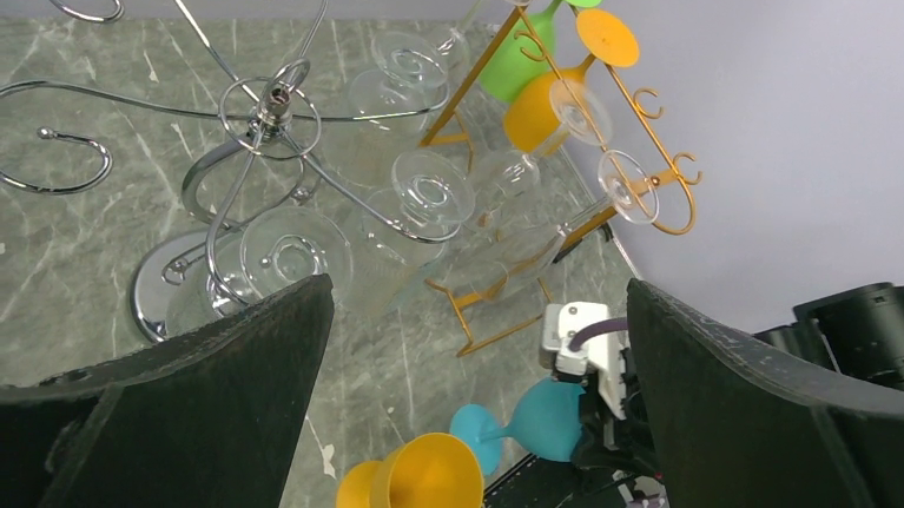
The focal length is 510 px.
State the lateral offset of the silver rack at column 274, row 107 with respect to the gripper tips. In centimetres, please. Probably 12.1 centimetres left.
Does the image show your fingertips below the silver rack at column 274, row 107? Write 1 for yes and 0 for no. 1.
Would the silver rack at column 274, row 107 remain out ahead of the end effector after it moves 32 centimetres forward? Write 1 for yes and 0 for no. 0
